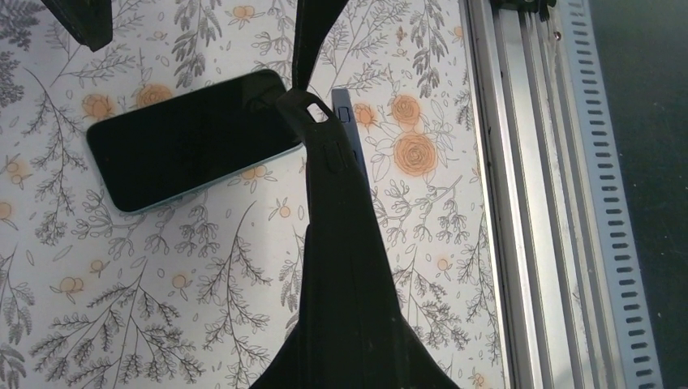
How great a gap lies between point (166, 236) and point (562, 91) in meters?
0.38

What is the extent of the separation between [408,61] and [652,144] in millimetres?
268

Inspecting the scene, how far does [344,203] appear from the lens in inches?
2.94

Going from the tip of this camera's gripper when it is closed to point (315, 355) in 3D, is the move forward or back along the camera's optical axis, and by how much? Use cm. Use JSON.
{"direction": "back", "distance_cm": 4.1}

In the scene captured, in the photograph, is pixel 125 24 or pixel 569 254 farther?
pixel 569 254

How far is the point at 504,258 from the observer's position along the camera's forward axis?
1.001ft

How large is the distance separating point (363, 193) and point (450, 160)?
25.1 centimetres

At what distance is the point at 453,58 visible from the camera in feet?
1.08

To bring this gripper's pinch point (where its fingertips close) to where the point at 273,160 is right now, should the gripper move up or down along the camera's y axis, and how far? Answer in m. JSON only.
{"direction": "up", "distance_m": 0.060}

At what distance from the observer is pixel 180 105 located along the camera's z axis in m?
0.26

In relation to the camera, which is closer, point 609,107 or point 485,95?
point 485,95

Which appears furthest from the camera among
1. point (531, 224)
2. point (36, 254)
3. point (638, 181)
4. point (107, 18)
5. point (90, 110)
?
point (638, 181)

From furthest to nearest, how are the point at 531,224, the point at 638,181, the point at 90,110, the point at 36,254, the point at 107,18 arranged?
1. the point at 638,181
2. the point at 531,224
3. the point at 90,110
4. the point at 36,254
5. the point at 107,18

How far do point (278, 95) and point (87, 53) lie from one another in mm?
146

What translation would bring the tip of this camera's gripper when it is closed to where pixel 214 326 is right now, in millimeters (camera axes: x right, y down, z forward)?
(-95, 60, 153)

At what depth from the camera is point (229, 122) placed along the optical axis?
0.27m

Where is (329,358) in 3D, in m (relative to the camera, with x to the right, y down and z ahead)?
(-0.002, 0.025, 0.053)

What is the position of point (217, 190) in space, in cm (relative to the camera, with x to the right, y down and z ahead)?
(-9.6, -0.3, 26.5)

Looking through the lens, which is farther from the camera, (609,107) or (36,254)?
(609,107)

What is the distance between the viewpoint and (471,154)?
0.32 m

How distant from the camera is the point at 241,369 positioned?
0.808 ft

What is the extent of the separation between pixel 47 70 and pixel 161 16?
0.301 feet

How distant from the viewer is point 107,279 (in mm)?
239

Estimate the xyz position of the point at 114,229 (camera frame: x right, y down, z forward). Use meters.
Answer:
(-0.163, 0.026, 0.246)

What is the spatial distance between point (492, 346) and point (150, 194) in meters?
0.29

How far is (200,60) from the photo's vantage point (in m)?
0.28

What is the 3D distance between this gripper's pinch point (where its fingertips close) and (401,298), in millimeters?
195
